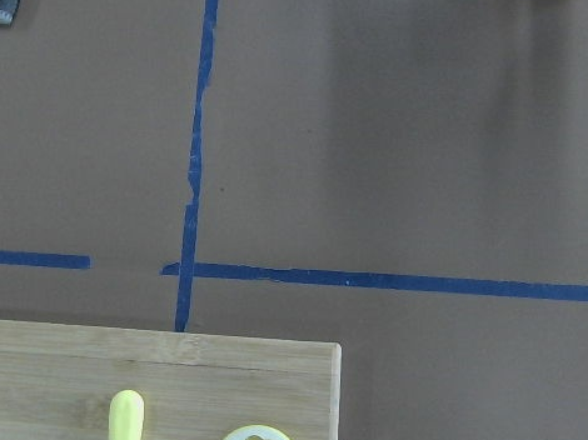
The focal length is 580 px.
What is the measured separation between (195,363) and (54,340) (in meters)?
0.101

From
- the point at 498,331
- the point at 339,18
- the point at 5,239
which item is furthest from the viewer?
the point at 5,239

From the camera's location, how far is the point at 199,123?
1.372 feet

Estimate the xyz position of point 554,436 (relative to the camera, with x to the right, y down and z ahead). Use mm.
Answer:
(163, 136, 358)

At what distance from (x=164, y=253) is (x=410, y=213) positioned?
6.86 inches

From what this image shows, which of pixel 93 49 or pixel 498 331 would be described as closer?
pixel 498 331

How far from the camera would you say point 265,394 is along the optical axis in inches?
14.83

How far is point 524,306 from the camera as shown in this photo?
0.368m

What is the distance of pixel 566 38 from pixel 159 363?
0.349 m

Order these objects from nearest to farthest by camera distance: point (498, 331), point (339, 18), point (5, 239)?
point (498, 331) → point (339, 18) → point (5, 239)

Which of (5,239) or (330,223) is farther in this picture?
(5,239)

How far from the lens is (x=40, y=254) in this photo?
1.408ft

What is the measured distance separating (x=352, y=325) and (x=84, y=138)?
0.780 feet

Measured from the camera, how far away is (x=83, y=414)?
1.297 ft

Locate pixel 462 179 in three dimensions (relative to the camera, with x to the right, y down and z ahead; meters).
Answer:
(0.113, -0.027, 0.383)

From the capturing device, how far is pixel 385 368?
0.379 meters

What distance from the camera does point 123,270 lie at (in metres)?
0.417

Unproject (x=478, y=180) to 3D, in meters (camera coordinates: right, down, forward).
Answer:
(0.123, -0.026, 0.381)

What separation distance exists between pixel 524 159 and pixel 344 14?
0.161 meters

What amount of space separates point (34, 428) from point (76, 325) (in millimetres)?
71

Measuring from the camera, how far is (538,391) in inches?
14.25

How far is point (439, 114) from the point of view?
38.9cm
